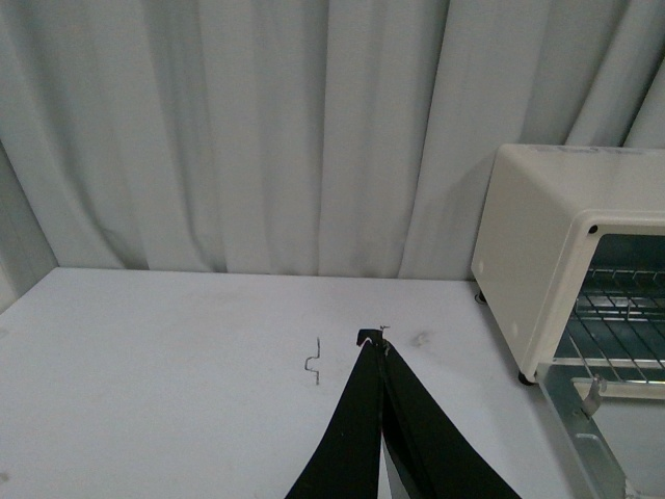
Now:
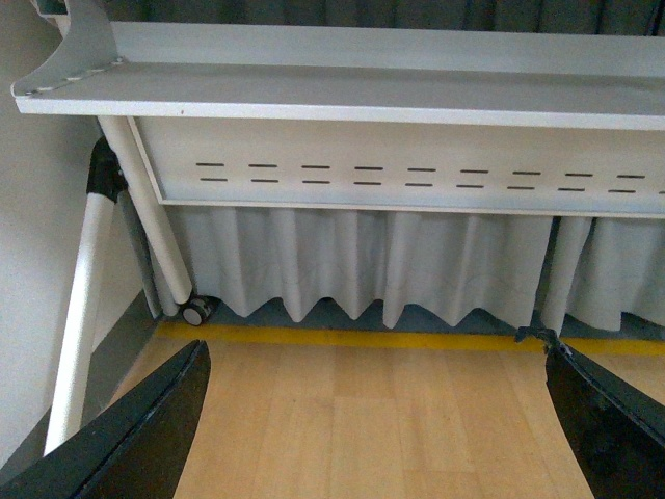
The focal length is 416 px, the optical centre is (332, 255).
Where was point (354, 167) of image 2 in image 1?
hidden
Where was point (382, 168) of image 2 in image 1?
hidden
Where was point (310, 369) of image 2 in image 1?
hidden
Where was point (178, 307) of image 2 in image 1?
hidden
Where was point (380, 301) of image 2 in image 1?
hidden
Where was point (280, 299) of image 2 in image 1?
hidden
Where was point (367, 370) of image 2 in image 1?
hidden
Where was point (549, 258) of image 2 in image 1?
hidden
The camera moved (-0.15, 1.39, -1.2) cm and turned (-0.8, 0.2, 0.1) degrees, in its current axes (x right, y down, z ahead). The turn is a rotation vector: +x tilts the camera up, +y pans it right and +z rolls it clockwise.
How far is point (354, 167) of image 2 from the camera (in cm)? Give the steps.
Match in image 1: hidden, so can't triangulate
Estimated depth ≈ 72.0 cm
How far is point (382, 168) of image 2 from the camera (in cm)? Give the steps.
Match in image 1: hidden, so can't triangulate
Estimated depth ≈ 71.9 cm
